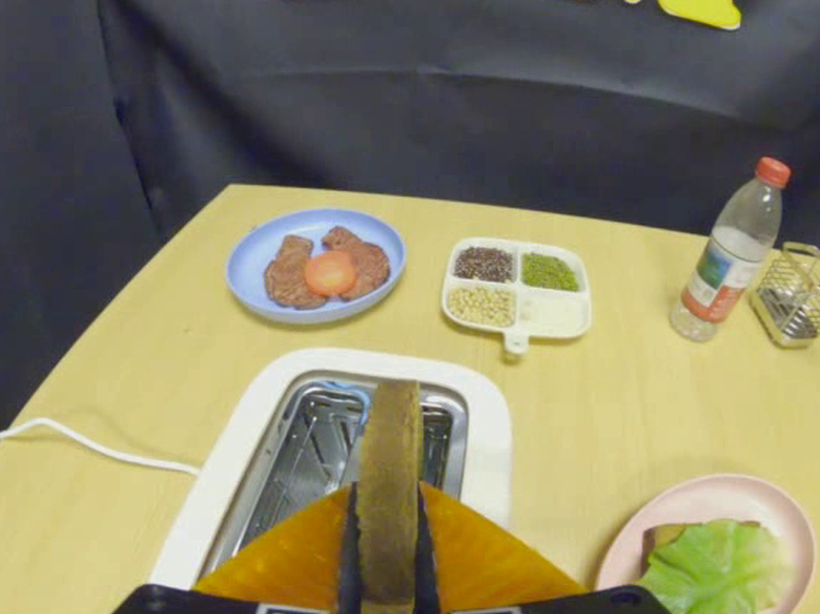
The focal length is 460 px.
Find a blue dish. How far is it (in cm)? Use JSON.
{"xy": [257, 247], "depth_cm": 52.7}
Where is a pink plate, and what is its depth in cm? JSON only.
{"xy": [726, 496], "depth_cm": 26.1}
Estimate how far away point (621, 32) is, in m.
0.545
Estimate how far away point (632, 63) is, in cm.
57.4
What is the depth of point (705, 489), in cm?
26.6
